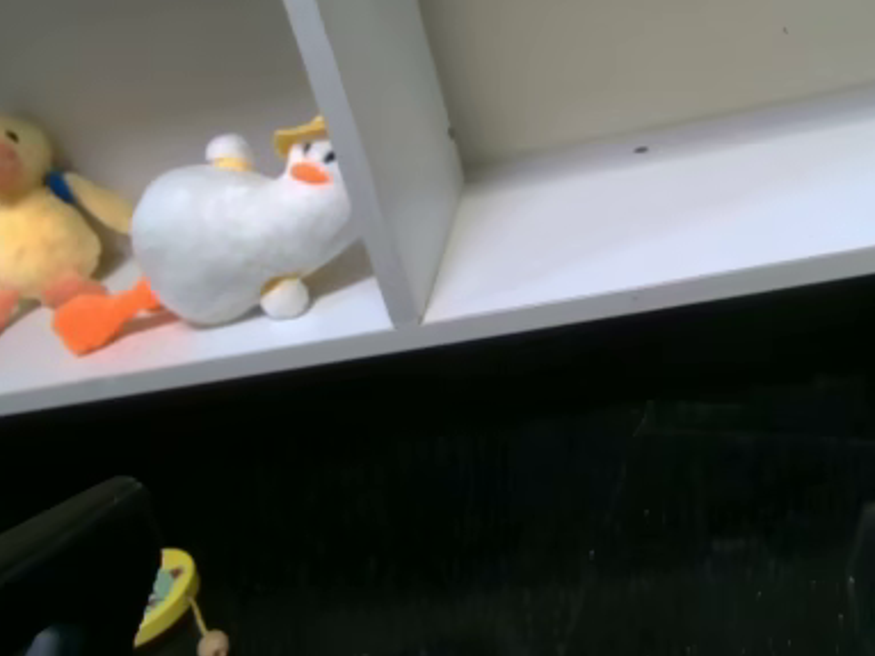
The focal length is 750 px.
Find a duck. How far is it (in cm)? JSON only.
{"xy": [21, 227], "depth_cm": 41.9}
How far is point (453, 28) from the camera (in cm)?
45.2
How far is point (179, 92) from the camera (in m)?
0.44
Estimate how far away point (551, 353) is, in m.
0.43
